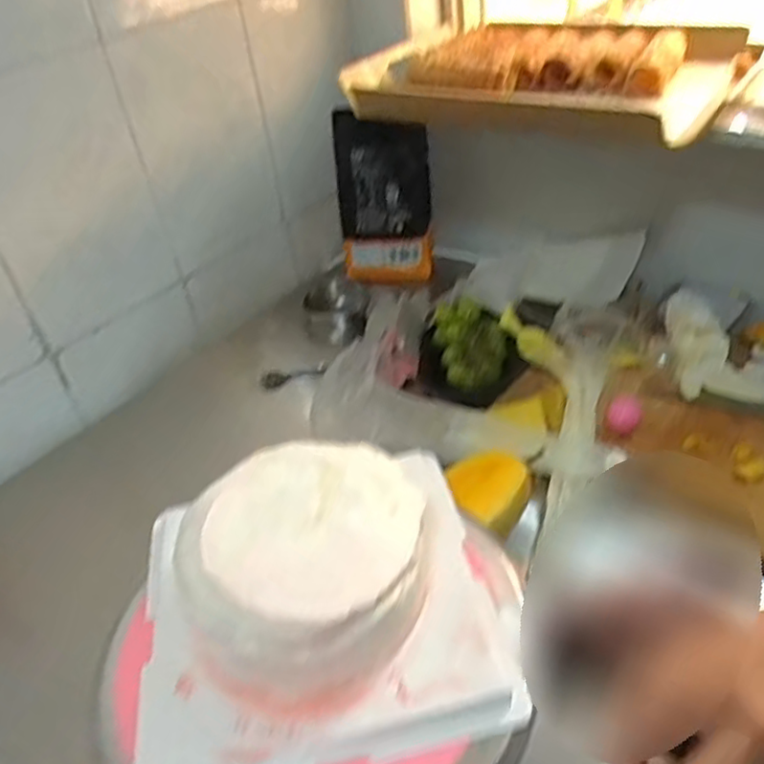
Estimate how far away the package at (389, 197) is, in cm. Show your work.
Opposite edges: (378, 120), (390, 285)
Actual span ≈ 24.5 cm
Apparent span = √((390 - 378)² + (285 - 120)²) = 165 px
Focal length ≈ 690 px
Distance from the camera = focal length · actual span / apparent span = 690 · 24.5 / 165 = 102.5 cm
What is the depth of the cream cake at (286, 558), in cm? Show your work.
Opposite edges: (302, 441), (302, 706)
Actual span ≈ 16.9 cm
Apparent span = 706 - 441 = 265 px
Distance from the camera = focal length · actual span / apparent span = 690 · 16.9 / 265 = 44.0 cm
